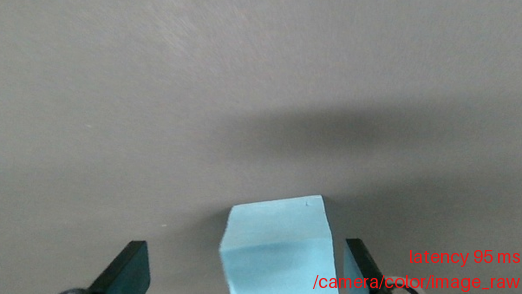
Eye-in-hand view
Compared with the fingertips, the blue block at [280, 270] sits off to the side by 1.6 cm right.
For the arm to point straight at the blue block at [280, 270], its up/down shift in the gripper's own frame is 0.8 cm down.
